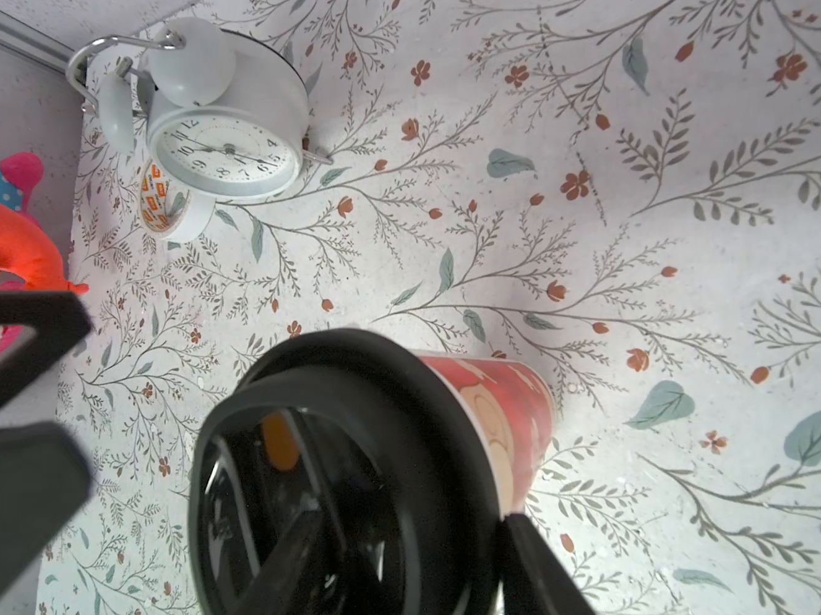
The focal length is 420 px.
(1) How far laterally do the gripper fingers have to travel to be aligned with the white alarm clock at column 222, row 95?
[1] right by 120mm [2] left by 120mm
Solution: [2]
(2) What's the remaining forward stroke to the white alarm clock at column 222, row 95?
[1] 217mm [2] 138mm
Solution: [1]
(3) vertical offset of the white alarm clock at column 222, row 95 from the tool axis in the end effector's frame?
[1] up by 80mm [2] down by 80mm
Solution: [1]
